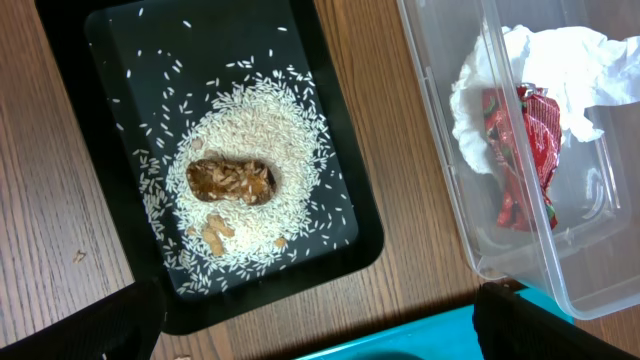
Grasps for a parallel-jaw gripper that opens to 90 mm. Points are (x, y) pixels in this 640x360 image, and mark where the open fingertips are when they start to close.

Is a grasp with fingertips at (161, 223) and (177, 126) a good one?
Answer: No

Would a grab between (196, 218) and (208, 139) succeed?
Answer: Yes

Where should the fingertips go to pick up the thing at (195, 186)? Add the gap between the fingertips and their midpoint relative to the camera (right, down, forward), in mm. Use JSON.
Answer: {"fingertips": [[178, 183], [283, 169]], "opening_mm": 86, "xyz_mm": [-74, -4, 271]}

